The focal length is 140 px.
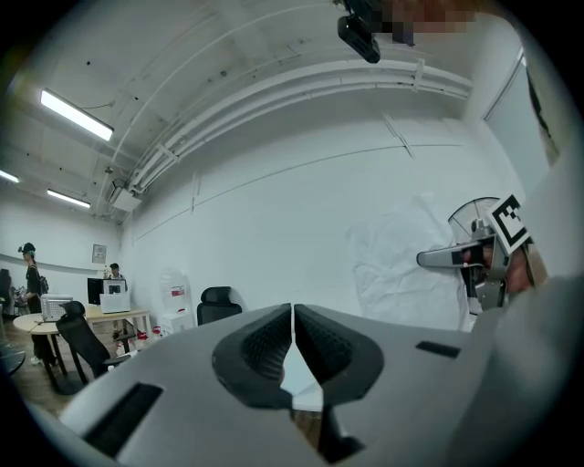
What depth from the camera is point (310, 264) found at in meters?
1.016

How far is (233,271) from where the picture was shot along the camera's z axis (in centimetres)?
120.2

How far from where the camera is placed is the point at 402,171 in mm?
920

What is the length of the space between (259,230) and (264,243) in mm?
133

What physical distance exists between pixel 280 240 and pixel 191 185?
166.8 centimetres

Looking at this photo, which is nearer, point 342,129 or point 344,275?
point 344,275

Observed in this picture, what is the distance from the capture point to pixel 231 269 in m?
1.213

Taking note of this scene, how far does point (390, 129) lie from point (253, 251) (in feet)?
5.877

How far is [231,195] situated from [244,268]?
0.781m

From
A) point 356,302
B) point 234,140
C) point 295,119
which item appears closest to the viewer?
point 356,302

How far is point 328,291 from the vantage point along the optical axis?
941 mm

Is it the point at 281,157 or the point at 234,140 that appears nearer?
the point at 281,157

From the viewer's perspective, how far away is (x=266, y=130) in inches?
56.72

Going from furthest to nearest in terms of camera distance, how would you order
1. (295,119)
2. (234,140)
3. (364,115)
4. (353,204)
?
1. (234,140)
2. (295,119)
3. (364,115)
4. (353,204)

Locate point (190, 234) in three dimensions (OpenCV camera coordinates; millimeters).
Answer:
(-1273, 5, 1484)

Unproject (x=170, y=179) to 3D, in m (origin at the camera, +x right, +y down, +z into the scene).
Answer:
(-2.292, -1.036, 1.974)

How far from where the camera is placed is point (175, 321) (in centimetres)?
104.3

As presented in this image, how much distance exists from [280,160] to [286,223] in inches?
26.12

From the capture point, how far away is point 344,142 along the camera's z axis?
44.09 inches

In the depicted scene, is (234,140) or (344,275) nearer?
(344,275)

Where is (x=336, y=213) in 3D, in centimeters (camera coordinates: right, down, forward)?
(33.1, -15.8, 102.4)

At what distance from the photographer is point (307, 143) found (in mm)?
1230

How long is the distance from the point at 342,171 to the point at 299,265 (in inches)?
33.88
